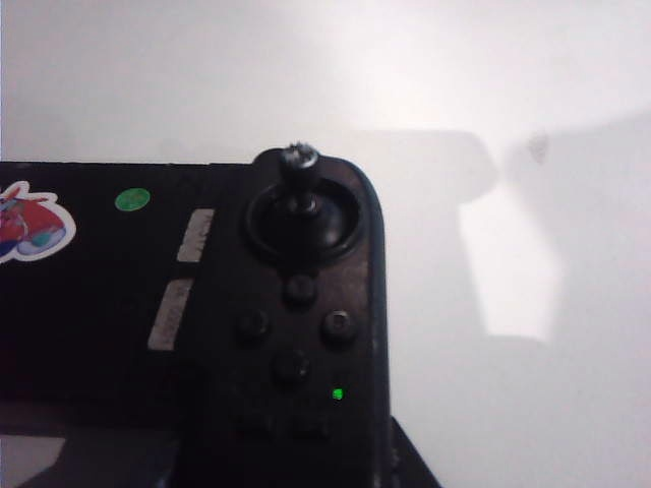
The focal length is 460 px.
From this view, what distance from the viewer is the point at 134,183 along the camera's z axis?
0.144 metres

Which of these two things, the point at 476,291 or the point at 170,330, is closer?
the point at 170,330

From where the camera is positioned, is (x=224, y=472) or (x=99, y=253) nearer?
(x=224, y=472)

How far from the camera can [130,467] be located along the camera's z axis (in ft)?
0.405

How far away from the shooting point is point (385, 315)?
0.102 metres

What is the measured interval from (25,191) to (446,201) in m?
0.138

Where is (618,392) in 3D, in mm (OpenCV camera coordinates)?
(80, 42, 129)

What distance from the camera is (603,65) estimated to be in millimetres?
206

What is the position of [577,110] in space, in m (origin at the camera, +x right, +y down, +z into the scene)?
(0.101, -0.054, 0.191)

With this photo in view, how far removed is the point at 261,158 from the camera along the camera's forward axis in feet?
0.444

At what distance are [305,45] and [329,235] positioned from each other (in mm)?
146

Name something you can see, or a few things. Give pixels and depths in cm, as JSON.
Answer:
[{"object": "green light", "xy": [336, 393], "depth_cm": 8.9}]

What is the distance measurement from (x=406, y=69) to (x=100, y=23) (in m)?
0.160

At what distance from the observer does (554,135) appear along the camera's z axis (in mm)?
184

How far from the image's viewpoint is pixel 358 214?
115 millimetres

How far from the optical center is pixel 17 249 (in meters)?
0.129

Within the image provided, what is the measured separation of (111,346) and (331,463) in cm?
6.2

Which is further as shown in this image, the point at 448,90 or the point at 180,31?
the point at 180,31
